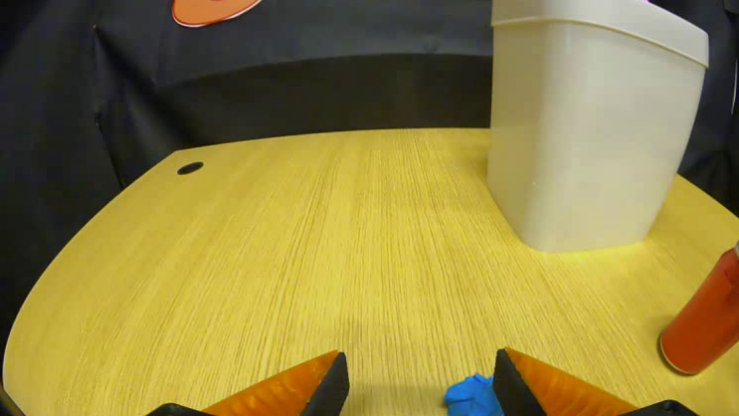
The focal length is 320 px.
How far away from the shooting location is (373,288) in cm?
24.8

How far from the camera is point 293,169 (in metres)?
0.486

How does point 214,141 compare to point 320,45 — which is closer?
point 320,45

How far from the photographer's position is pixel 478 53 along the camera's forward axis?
1.729 ft

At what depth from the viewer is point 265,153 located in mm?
564

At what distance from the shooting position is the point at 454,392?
0.144m

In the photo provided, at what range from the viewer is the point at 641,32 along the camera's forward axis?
0.128 metres

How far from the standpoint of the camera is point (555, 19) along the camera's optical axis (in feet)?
0.505

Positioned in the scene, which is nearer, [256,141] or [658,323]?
[658,323]

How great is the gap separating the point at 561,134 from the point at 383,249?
192 millimetres

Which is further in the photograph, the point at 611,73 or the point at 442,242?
the point at 442,242

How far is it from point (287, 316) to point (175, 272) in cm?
15.2

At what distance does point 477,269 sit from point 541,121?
0.485 feet

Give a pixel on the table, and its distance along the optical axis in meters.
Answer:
[270, 242], 0.320 meters

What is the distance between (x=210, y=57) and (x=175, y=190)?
12.81 inches

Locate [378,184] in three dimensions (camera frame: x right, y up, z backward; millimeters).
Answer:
(11, 35, -419)

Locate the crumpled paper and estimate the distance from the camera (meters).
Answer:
(472, 401), 0.137 meters

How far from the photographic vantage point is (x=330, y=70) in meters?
0.560

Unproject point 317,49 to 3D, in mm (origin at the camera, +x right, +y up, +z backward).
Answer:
(-113, 345, -540)
